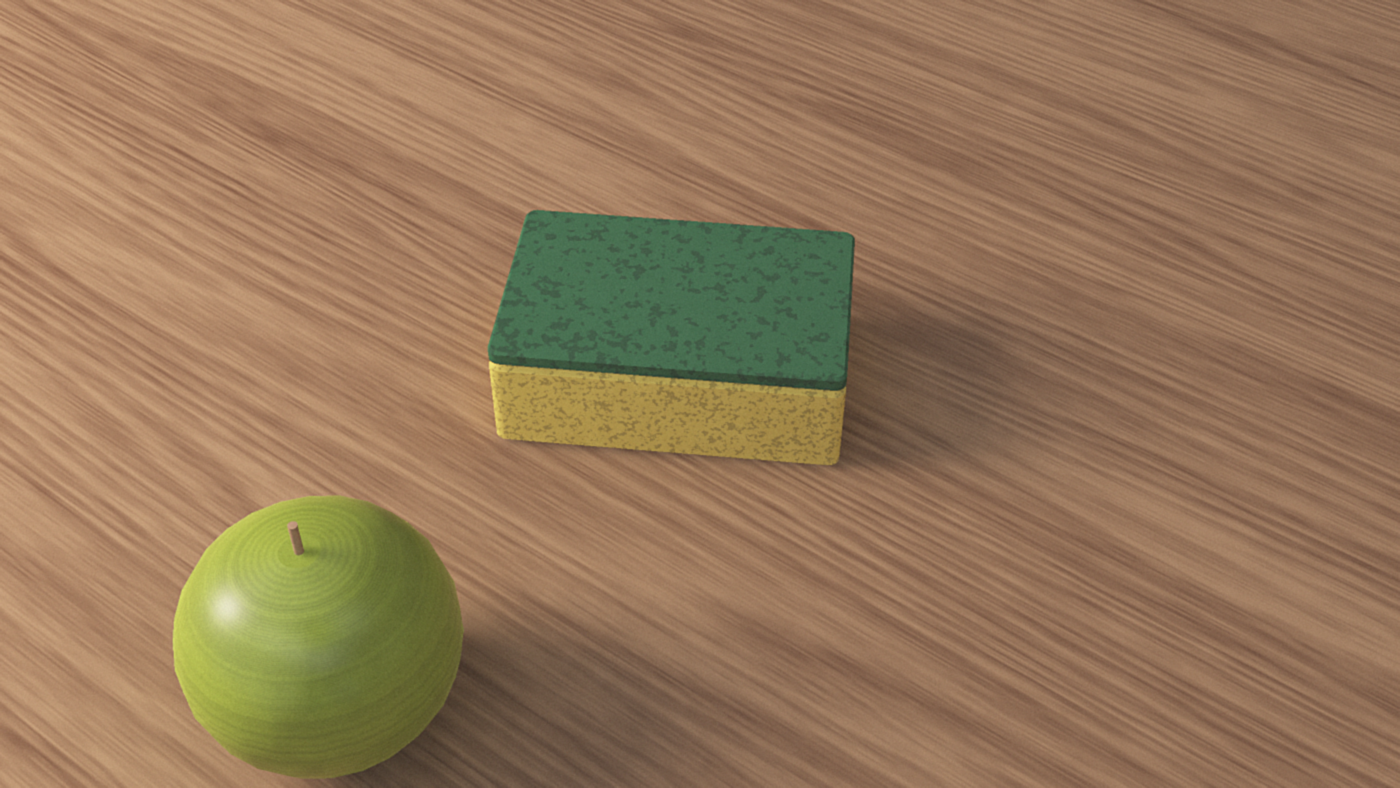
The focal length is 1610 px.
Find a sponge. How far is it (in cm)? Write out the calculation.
Position in the image: (675, 337)
Opposite edges: (494, 323), (848, 349)
Size in the image = √((848 − 494)² + (349 − 323)²) = 355 px
Real size ≈ 11.2 cm
Distance = focal length × real size / size in the image = 1610 × 11.2 / 355 = 50.8 cm
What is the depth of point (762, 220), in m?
0.613
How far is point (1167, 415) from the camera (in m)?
0.540
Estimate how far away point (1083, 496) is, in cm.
51.4
